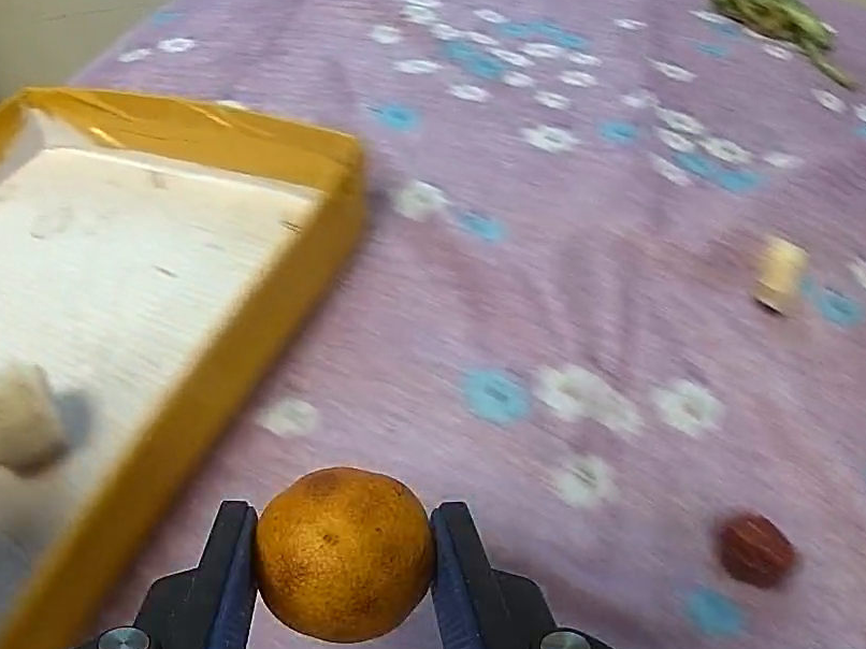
Can you estimate how wide the orange at column 343, row 542 actually is? I need it in cm. Tell me briefly.
Maybe 3.0 cm.
The orange at column 343, row 542 and the purple flowered cloth at column 546, row 343: which one is nearer to the camera? Tell me briefly.
The orange, I think.
